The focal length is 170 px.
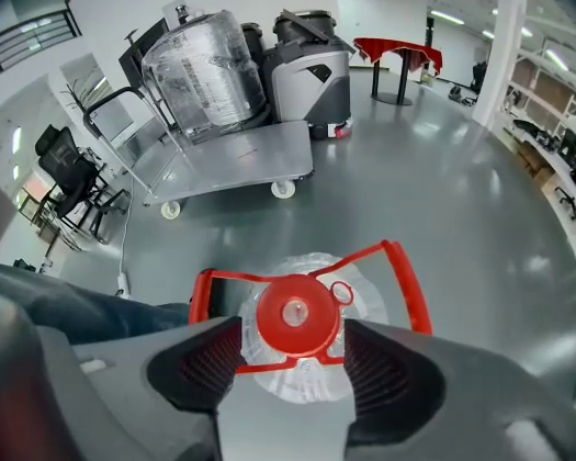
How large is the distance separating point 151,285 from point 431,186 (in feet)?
5.662

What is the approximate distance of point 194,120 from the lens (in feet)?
3.566

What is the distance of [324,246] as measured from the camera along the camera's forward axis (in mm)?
711

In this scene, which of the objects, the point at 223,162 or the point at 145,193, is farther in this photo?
the point at 145,193

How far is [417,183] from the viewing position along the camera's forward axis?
0.817 meters

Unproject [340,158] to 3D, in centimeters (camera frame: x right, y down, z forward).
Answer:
(34.8, -48.1, 103.4)

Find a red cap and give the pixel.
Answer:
(294, 325)

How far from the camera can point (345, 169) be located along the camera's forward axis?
96.6 centimetres

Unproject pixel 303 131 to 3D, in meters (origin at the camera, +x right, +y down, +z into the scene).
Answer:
(0.095, -0.623, 0.957)

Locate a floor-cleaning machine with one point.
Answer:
(311, 74)

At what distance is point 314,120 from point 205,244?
3.589 feet

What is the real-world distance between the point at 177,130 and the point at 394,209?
3419 mm

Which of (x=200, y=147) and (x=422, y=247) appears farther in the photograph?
(x=200, y=147)

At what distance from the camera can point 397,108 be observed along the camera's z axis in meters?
1.481

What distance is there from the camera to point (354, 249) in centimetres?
67.7

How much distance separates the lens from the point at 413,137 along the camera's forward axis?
109.4 cm

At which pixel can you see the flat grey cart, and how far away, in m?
(233,156), 0.926 m

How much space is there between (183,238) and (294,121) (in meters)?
1.081

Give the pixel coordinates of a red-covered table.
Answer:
(399, 57)

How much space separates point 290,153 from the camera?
828 mm

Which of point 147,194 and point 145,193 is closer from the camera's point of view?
point 147,194
